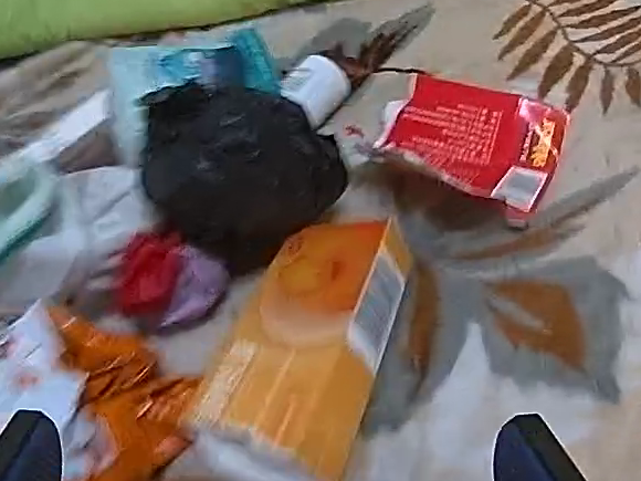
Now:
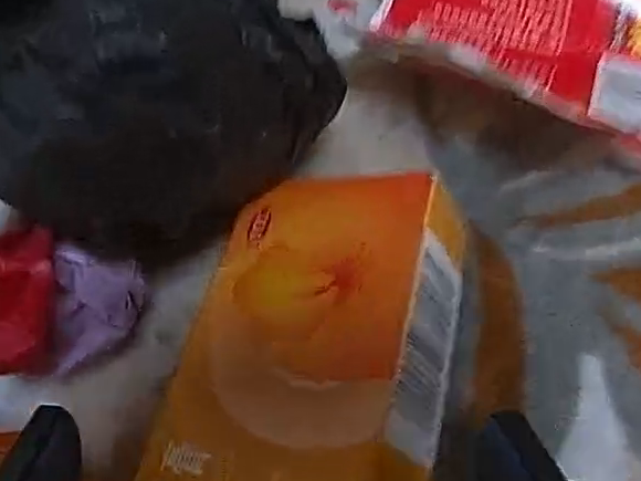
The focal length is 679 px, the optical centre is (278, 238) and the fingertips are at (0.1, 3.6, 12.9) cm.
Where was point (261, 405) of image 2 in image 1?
[285, 325]
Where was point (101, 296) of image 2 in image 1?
[202, 274]
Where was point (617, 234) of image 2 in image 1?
[502, 263]
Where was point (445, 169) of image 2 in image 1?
[404, 226]
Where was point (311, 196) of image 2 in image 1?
[325, 232]
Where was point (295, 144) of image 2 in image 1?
[317, 201]
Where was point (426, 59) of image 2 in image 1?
[401, 163]
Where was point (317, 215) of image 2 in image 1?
[326, 240]
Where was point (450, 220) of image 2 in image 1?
[401, 249]
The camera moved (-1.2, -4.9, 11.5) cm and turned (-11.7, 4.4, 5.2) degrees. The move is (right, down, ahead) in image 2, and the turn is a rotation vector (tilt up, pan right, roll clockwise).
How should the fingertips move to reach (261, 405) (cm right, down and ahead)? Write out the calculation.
In image 1: (285, 325)
Lens distortion: small
Corrected for the turn = (285, 325) rotated by (11.7, -4.4, -5.2) degrees = (234, 187)
Disparity in y = 187 - 405 = -218 px
Pixels from centre = 187 - 238 = -51 px
Depth = (focal length * move down - pixels from centre * move ahead) / disparity = (679 * (-4.9) - (-51) * 11.5) / (-218) = (-3327.1 - (-586.5)) / (-218) = -2740.6 / (-218) = 12.6 cm
Right of the camera = (x - centre x) * depth / focal length = (261 - 278) * 12.6 / 679 = -0.3 cm
Down from the camera = (y - centre y) * depth / focal length = (405 - 238) * 12.6 / 679 = 3.1 cm
From the fingertips = (right, down, depth) - fingertips = (-0.3, 3.1, 12.6) - (0.1, 3.6, 12.9) = (-0.4, -0.5, -0.3) cm
Between the fingers? yes
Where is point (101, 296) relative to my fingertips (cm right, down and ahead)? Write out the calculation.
In image 1: (202, 274)
Lens distortion: small
Corrected for the turn = (202, 274) rotated by (11.7, -4.4, -5.2) degrees = (145, 144)
Disparity in y = 144 - 296 = -152 px
Pixels from centre = 144 - 238 = -94 px
Depth = (focal length * move down - pixels from centre * move ahead) / disparity = (679 * (-4.9) - (-94) * 11.5) / (-152) = (-3327.1 - (-1081)) / (-152) = -2246.1 / (-152) = 14.8 cm
Right of the camera = (x - centre x) * depth / focal length = (101 - 278) * 14.8 / 679 = -3.9 cm
Down from the camera = (y - centre y) * depth / focal length = (296 - 238) * 14.8 / 679 = 1.3 cm
From the fingertips = (right, down, depth) - fingertips = (-3.9, 1.3, 14.8) - (0.1, 3.6, 12.9) = (-4.0, -2.3, 1.9) cm
Between the fingers? no
